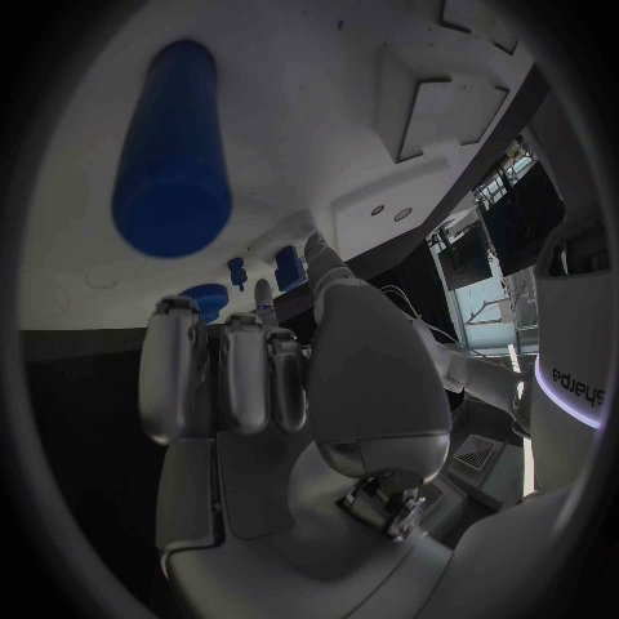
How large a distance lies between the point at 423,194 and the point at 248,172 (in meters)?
0.167

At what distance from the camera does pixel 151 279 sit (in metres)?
0.097

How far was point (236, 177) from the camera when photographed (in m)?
0.068

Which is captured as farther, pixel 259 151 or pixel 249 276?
pixel 249 276

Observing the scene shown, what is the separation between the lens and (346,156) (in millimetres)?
82

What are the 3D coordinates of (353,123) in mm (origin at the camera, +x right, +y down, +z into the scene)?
(23, -71, 63)

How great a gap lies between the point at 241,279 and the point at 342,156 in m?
0.104

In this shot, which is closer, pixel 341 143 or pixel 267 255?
pixel 341 143

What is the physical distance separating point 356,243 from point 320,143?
0.472 ft

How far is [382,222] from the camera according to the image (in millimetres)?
169

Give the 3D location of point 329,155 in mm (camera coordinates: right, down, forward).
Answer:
(13, -65, 78)

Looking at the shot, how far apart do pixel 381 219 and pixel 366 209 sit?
0.130 ft

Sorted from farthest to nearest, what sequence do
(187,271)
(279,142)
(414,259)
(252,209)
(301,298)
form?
(414,259)
(301,298)
(187,271)
(252,209)
(279,142)

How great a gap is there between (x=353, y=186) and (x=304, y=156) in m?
0.050

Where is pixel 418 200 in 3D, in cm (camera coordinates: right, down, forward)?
(12.0, -9.1, 14.7)

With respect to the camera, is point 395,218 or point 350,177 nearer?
point 350,177

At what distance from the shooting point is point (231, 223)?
0.316 ft

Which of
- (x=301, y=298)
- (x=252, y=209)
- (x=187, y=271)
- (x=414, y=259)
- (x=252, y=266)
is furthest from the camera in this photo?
(x=414, y=259)

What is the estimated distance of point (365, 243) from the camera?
0.218m

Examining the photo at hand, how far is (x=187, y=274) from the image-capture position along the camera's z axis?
11.8cm

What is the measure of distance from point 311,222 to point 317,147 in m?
0.055

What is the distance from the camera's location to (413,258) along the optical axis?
1.184 meters

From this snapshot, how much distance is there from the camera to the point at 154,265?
0.286ft
